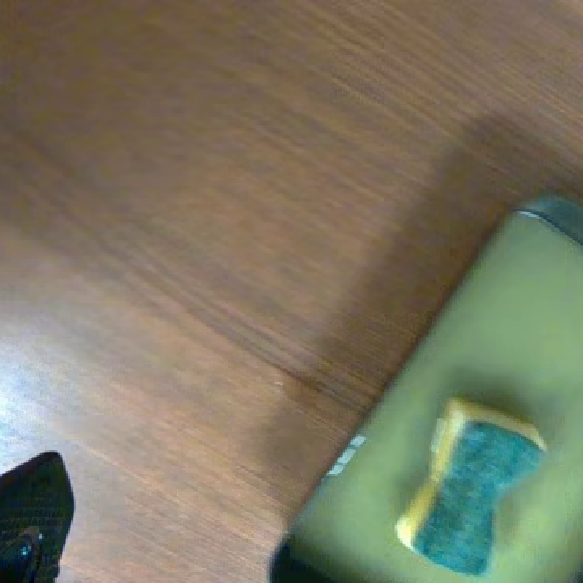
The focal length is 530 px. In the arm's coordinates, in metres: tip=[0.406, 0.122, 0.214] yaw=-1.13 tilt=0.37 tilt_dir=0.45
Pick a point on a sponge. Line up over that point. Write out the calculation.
Sponge: at (488, 446)
Going straight down, the gripper lands at: (334, 315)
Gap right in the picture ≈ 0.086 m
Gap up in the picture ≈ -0.069 m
Picture right, in the arm's axes = (cos(yaw), sin(yaw)) = (cos(-1.13), sin(-1.13)) = (0.427, -0.904)
Picture up, in the arm's axes = (-sin(yaw), cos(yaw)) = (0.904, 0.427)
Move = gap right * picture right + gap up * picture up = 0.086 * (0.427, -0.904) + (-0.069) * (0.904, 0.427) = (-0.026, -0.107) m
New position = tip + move = (0.406, 0.122) + (-0.026, -0.107) = (0.380, 0.015) m
Length of the move = sqrt((-0.026)^2 + (-0.107)^2) = 0.110 m
Lined up before moving (within 0.02 m)? 0.110 >= 0.02, so no
